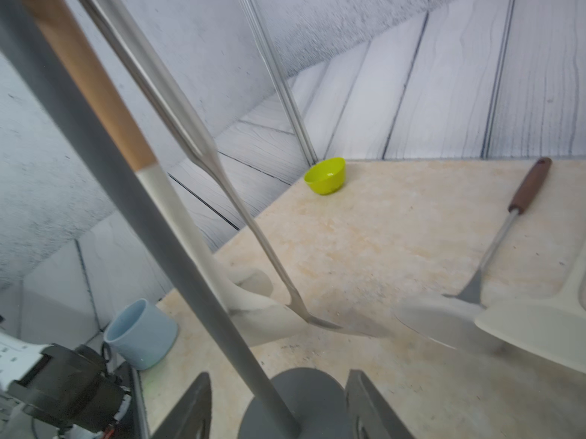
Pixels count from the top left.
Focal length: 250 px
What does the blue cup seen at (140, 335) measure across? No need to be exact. 13 cm.
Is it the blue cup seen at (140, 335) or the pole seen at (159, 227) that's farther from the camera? The blue cup.
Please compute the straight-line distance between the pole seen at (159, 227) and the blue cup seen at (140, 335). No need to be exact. 38 cm.
